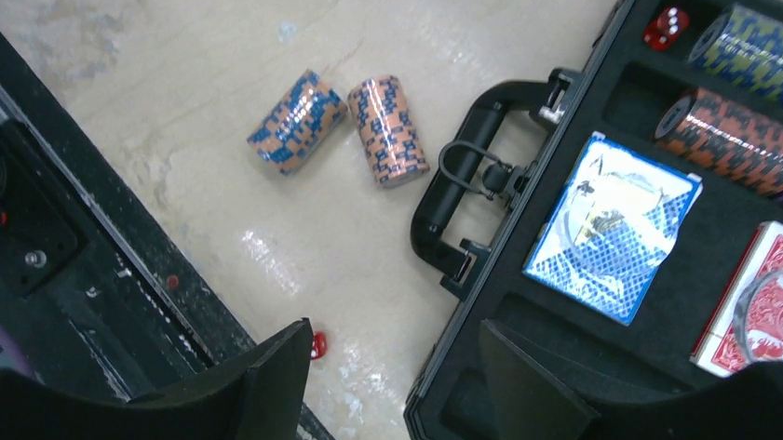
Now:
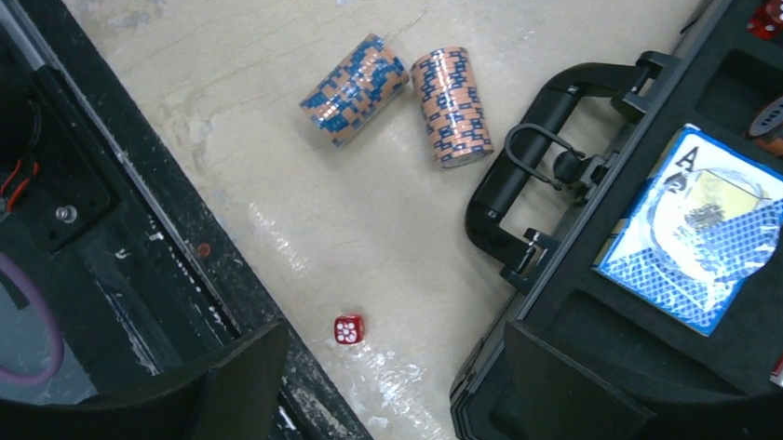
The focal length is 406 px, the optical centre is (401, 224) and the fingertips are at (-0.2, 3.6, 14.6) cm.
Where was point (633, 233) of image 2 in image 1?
[554, 236]
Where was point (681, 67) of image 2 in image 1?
[585, 81]
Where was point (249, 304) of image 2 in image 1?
[219, 330]
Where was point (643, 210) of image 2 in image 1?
[560, 214]
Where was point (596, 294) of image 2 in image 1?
[527, 295]
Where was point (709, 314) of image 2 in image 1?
[628, 305]
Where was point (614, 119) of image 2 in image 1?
[540, 130]
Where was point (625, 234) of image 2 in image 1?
[546, 238]
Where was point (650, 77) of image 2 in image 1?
[562, 91]
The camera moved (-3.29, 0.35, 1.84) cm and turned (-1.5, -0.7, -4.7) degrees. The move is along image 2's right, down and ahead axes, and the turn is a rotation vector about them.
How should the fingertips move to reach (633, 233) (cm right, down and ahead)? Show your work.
In image 1: (554, 236)
Lens distortion: small
With the camera's turn undone = (554, 236) rotated by (1.5, 0.7, 4.7) degrees = (558, 238)
Parallax in x = 558 − 633 = -75 px
Pixels from centre = 558 − 401 = 157 px
Depth = (focal length × move right − pixels from centre × move ahead) / parallax = (406 × (-3.29) − 157 × 1.84) / (-75) = (-1335.74 − 288.88) / (-75) = -1624.62 / (-75) = 21.7 cm
Right of the camera = (x − centre x) × depth / focal length = (633 − 401) × 21.7 / 406 = 12.4 cm
Down from the camera = (y − centre y) × depth / focal length = (233 − 224) × 21.7 / 406 = 0.5 cm
Offset = (right, down, depth) − fingertips = (12.4, 0.5, 21.7) − (-0.2, 3.6, 14.6) = (12.6, -3.1, 7.1) cm
Between the fingers? no
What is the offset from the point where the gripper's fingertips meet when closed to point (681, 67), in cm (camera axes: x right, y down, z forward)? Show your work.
In image 1: (585, 81)
Lens distortion: small
With the camera's turn undone = (585, 81) rotated by (1.5, 0.7, 4.7) degrees = (604, 84)
Parallax in x = 604 − 681 = -77 px
Pixels from centre = 604 − 401 = 203 px
Depth = (focal length × move right − pixels from centre × move ahead) / parallax = (406 × (-3.29) − 203 × 1.84) / (-77) = (-1335.74 − 373.52) / (-77) = -1709.26 / (-77) = 22.2 cm
Right of the camera ≈ 15.5 cm
Down from the camera ≈ -8.7 cm
Offset = (right, down, depth) − fingertips = (15.5, -8.7, 22.2) − (-0.2, 3.6, 14.6) = (15.7, -12.3, 7.6) cm
Between the fingers? no
